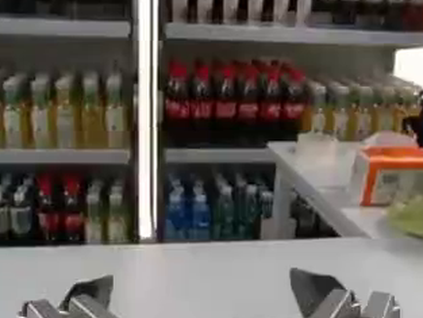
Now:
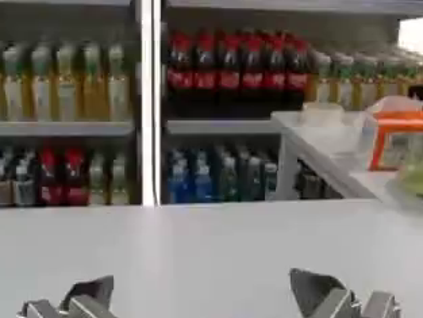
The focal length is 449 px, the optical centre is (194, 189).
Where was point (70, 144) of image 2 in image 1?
[68, 171]
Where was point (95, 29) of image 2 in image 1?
[93, 59]
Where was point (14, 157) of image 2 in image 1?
[12, 184]
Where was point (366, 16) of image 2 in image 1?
[361, 47]
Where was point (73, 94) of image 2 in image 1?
[71, 122]
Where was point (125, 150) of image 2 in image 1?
[122, 178]
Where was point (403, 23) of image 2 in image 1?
[398, 53]
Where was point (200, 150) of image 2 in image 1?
[197, 178]
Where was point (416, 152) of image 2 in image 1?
[407, 188]
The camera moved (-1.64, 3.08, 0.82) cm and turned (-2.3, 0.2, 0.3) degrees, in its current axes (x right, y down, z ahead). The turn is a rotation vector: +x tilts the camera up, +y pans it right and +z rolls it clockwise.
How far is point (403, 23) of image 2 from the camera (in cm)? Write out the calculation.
In image 1: (398, 53)
Lens distortion: small
With the camera's turn undone = (398, 53) rotated by (2.3, -0.2, -0.3) degrees = (398, 32)
Disparity in y = 32 − 23 = 9 px, too small to triangulate
Depth ≈ 167.6 cm
